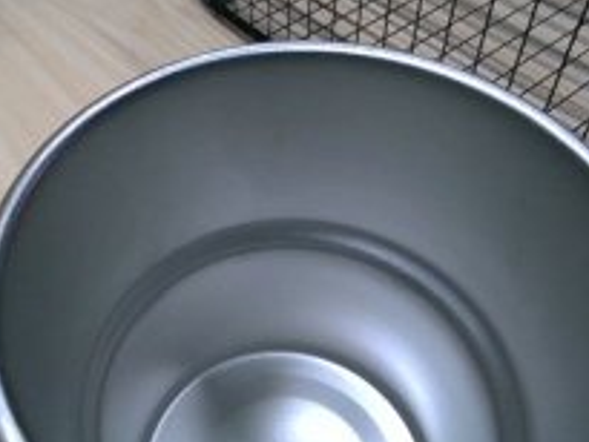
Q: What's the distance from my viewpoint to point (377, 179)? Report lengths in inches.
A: 3.8 in
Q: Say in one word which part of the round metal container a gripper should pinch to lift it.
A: Rim
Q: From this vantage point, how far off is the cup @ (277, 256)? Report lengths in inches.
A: 4.3 in
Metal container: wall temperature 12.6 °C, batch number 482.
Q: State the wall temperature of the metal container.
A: 12.6 °C
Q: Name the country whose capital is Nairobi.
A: Nairobi is the capital of Kenya.
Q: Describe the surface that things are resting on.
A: They are on a light surface with a wood-like grain.
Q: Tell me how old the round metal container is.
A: Can't tell from the photo.
